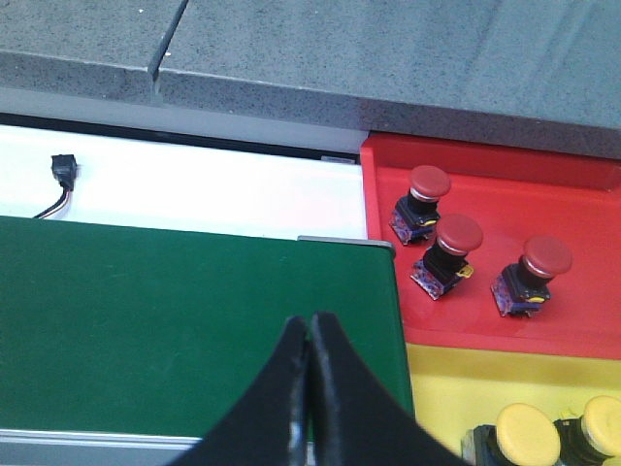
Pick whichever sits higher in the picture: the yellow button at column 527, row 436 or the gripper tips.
the gripper tips
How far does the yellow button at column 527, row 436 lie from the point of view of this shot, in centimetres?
28.4
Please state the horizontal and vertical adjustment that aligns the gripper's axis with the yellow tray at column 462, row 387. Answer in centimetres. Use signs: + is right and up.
[11.7, -18.5]
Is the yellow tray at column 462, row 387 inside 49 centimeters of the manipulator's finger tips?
yes
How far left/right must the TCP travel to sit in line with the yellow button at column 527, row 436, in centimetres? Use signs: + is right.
12.5
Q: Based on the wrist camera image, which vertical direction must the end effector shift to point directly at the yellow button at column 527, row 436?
down
